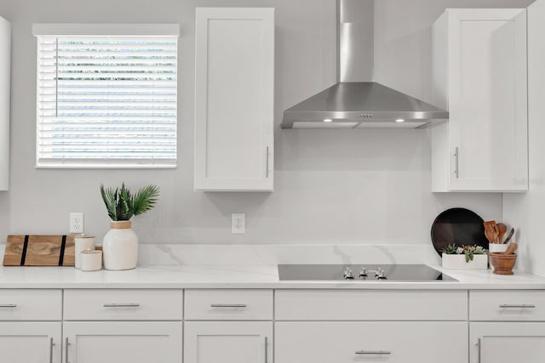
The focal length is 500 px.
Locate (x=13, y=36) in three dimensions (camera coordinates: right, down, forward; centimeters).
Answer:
(-149, -83, 287)

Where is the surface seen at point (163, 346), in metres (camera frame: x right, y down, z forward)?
(-0.50, 0.76, 2.30)

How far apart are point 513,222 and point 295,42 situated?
158 cm

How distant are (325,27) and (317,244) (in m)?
1.25

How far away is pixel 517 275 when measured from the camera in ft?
8.26

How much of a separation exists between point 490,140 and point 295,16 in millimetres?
1277

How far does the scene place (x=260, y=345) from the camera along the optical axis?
2.29 metres

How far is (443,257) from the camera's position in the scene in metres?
2.74

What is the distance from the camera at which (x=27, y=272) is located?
2561mm

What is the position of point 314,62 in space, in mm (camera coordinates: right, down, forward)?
(243, -687, 2889)

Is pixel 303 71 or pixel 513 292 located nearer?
pixel 513 292

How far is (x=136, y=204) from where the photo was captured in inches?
105

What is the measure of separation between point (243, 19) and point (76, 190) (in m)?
1.35

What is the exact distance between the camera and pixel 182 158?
9.47ft

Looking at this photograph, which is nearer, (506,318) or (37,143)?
(506,318)

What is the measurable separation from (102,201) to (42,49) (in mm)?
934

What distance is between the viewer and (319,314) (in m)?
2.30

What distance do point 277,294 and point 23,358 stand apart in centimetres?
120

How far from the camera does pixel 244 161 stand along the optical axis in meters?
2.58

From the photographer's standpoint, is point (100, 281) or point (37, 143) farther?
point (37, 143)

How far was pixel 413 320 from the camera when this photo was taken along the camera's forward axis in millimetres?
2297
